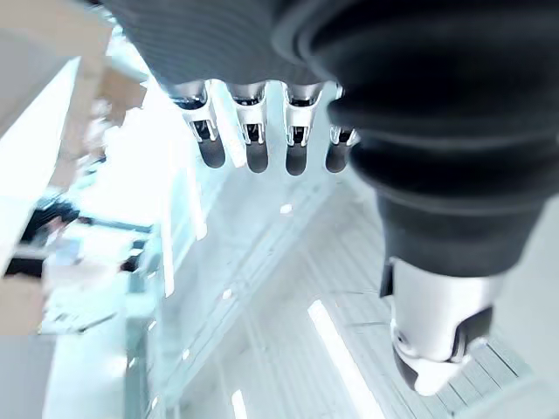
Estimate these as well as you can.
What depth would a depth sensor at the camera report for pixel (404, 30) (cm)? Round it. Format: JSON
=> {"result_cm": 4}
For this photo, is pixel (454, 316) or pixel (531, 148) closer to the camera? Format: JSON
=> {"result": "pixel (531, 148)"}
the depth at pixel (468, 327) (cm)? Round it. Format: JSON
=> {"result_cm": 15}
Find the depth of pixel (487, 223). Measure in cm. Round it. Format: JSON
=> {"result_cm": 7}
For this image, determine the depth of pixel (498, 285). Measure in cm. Round it. Format: JSON
=> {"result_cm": 12}
